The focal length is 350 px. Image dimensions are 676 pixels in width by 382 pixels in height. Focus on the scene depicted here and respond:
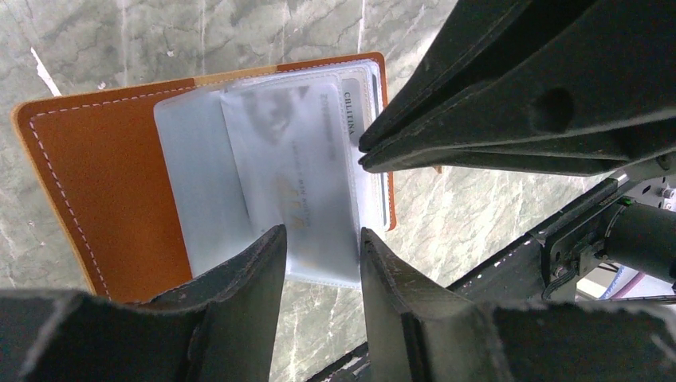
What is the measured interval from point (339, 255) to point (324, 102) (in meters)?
0.064

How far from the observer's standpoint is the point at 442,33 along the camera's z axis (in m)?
0.087

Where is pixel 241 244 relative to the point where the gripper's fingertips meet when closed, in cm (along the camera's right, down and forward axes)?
(-3.6, 0.5, 0.3)

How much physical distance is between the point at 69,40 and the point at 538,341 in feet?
0.540

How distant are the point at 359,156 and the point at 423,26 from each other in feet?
0.323

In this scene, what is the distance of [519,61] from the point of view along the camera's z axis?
76mm

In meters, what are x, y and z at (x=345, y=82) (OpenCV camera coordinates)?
(0.003, -0.046, 0.141)

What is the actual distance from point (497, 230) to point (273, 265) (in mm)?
217

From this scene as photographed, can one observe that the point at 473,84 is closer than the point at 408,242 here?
Yes

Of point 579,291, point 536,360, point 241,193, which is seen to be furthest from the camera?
point 579,291

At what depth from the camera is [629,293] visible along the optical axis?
425 millimetres

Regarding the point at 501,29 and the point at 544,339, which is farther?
the point at 501,29

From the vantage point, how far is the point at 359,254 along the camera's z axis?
0.145m

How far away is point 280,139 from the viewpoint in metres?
0.135

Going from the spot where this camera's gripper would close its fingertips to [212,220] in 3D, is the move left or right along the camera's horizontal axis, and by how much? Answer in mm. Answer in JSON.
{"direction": "left", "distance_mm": 43}

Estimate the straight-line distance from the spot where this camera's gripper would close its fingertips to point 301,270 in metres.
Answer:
0.022

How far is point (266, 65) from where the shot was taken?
159mm

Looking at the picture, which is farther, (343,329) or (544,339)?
(343,329)

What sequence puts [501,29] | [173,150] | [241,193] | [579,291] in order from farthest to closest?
1. [579,291]
2. [241,193]
3. [173,150]
4. [501,29]

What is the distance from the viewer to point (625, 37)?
4.7cm

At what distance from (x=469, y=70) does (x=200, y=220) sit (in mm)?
105

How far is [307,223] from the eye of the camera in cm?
14.6

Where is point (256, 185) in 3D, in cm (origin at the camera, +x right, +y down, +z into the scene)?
(-3.4, -0.3, 14.7)

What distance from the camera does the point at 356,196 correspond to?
0.453 ft

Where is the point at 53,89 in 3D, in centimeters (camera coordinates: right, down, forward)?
(-10.5, -3.8, 12.6)

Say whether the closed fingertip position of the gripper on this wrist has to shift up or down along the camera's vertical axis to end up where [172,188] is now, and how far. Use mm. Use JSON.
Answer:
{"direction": "up", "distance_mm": 19}

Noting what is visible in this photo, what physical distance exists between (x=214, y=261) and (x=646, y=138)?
140 mm
